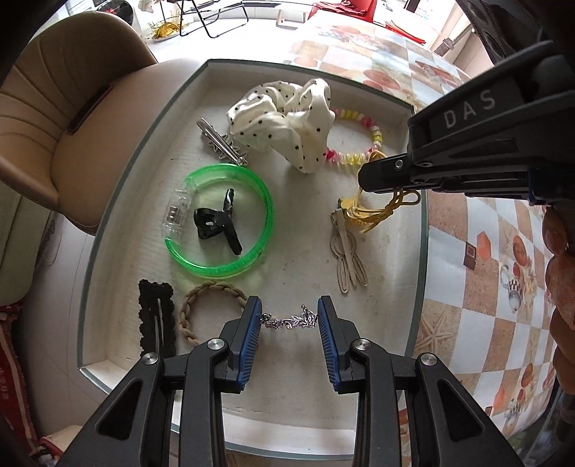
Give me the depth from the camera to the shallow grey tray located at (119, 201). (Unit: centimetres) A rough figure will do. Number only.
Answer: 12
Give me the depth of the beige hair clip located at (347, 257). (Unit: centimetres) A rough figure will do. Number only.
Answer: 15
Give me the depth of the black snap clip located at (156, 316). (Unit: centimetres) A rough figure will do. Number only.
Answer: 12
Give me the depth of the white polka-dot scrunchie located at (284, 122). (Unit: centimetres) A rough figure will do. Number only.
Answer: 12
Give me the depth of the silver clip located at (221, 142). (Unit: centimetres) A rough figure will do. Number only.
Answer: 15
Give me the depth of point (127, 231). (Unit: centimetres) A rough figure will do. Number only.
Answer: 13
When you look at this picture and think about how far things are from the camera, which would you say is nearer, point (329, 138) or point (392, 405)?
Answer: point (392, 405)
